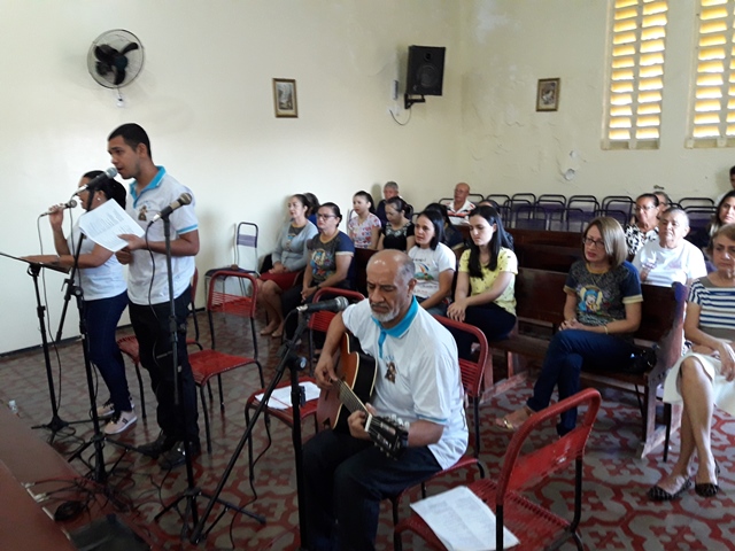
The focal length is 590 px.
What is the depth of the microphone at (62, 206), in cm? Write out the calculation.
Edge pixels: (40, 216), (76, 200)
Physical size parallel to the image plane ≈ 23.0 cm
Size in pixels = √((76 − 40)² + (216 − 200)²) = 39 px
Distance from the camera = focal length × physical size ÷ size in pixels = 590 × 23.0 ÷ 39 = 347.9 cm
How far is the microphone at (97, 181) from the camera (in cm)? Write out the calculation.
Edge pixels: (73, 195), (116, 169)
Physical size parallel to the image plane ≈ 22.5 cm
Size in pixels = √((116 − 73)² + (195 − 169)²) = 50 px
Distance from the camera = focal length × physical size ÷ size in pixels = 590 × 22.5 ÷ 50 = 265.5 cm
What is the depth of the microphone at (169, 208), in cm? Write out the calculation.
Edge pixels: (150, 220), (192, 196)
Physical size parallel to the image plane ≈ 20.2 cm
Size in pixels = √((192 − 150)² + (220 − 196)²) = 48 px
Distance from the camera = focal length × physical size ÷ size in pixels = 590 × 20.2 ÷ 48 = 248.3 cm
